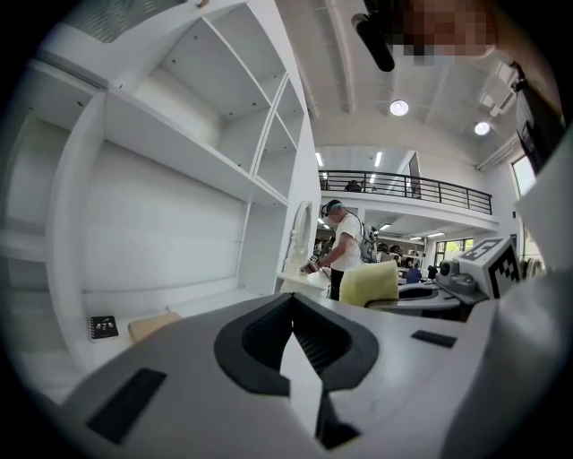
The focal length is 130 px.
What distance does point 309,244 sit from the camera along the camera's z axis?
2004 millimetres

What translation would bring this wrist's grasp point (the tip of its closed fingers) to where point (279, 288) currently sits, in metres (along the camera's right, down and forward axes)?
(-0.090, 0.531, 1.126)

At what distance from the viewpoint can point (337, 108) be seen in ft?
13.19

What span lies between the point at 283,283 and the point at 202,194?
993 millimetres

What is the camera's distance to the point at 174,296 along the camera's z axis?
1.309ft

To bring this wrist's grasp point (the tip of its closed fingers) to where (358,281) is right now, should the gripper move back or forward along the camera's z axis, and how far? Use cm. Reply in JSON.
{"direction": "forward", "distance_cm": 2.1}

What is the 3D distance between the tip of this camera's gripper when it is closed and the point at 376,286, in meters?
0.09

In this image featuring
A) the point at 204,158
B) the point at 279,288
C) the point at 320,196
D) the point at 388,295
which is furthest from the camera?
the point at 320,196

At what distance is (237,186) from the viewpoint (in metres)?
0.48

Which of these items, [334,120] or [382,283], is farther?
[334,120]

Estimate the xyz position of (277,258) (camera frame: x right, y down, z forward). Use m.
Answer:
(-0.056, 0.154, 0.658)

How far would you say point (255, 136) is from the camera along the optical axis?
0.42 meters

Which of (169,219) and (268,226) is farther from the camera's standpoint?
(268,226)

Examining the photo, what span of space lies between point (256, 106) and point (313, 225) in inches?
73.60

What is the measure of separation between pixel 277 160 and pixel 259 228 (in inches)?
15.85

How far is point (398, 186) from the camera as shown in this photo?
3691mm

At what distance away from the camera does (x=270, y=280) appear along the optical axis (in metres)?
0.65

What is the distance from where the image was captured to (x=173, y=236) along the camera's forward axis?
1.379 feet

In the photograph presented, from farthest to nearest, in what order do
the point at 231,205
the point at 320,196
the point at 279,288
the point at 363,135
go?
the point at 363,135 > the point at 320,196 > the point at 279,288 > the point at 231,205

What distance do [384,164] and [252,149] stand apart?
6.22 m

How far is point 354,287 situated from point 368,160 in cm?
616.1

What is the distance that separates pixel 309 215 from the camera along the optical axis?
185.8 centimetres

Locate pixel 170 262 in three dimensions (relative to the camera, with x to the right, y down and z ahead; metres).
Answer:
(-0.450, 0.132, 0.412)

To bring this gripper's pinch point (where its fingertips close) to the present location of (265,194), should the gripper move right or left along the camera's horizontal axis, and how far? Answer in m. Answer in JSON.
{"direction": "left", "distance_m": 0.100}

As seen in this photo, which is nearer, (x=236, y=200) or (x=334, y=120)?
(x=236, y=200)

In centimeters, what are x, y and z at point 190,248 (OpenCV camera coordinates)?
(-41.1, 8.8, 49.0)

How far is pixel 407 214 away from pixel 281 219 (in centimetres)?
425.2
